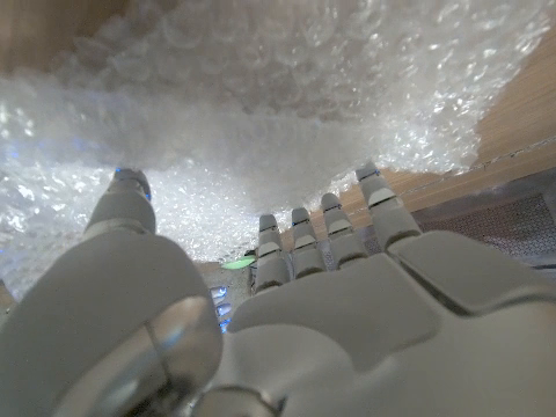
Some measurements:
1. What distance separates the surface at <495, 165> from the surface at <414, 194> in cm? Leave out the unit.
10.2
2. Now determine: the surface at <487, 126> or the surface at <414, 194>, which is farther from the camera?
surface at <414, 194>
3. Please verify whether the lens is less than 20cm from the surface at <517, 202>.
nope
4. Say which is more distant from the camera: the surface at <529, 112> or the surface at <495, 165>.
surface at <495, 165>
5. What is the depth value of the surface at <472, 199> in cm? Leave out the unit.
54.4
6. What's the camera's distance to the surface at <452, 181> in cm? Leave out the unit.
38.3
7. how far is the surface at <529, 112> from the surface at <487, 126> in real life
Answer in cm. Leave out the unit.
3.1
